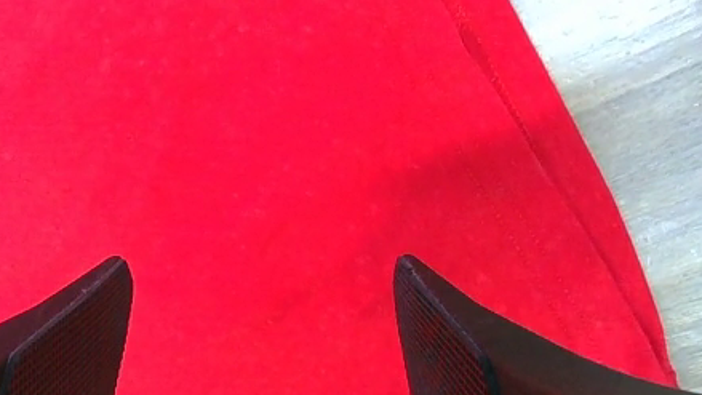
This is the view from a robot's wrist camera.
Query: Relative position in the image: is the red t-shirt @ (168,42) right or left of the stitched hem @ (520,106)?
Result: left
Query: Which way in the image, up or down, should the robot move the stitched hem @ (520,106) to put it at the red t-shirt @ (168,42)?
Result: up
